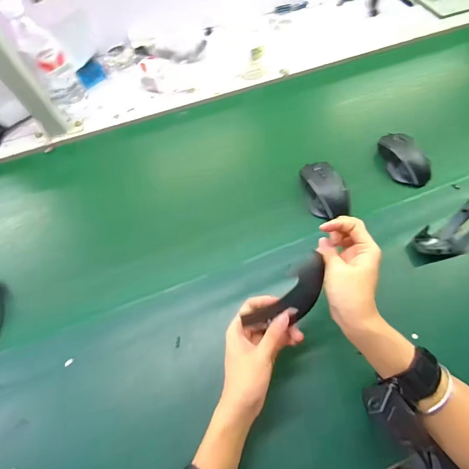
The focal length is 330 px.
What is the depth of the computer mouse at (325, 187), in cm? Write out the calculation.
Edges: (316, 162), (333, 218)
True span ≈ 10.4 cm
Span in pixels = √((333 − 316)² + (218 − 162)²) = 59 px
Distance = focal length × true span / span in pixels = 330 × 10.4 / 59 = 58.2 cm
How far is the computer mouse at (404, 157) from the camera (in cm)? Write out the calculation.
Edges: (385, 135), (422, 187)
True span ≈ 11.8 cm
Span in pixels = √((422 − 385)² + (187 − 135)²) = 64 px
Distance = focal length × true span / span in pixels = 330 × 11.8 / 64 = 60.8 cm
